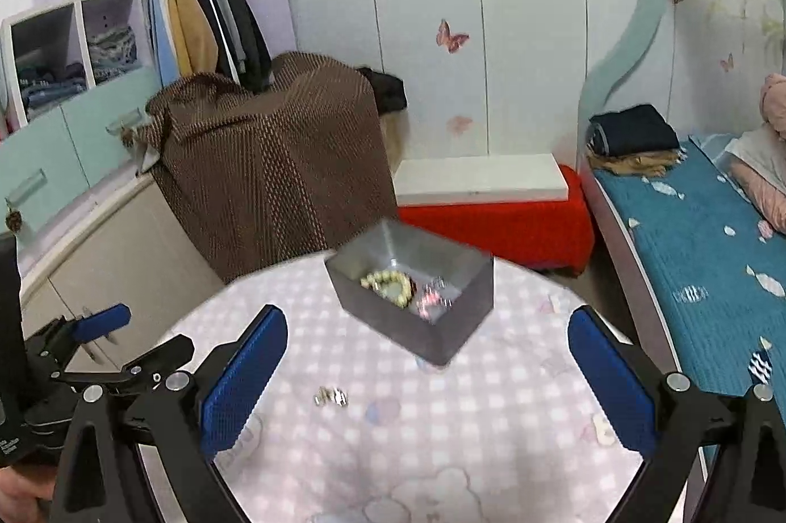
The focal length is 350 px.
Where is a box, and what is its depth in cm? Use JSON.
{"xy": [391, 244], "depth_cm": 40.9}
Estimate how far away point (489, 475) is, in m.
0.200
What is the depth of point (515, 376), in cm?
27.4
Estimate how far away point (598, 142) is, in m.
1.086
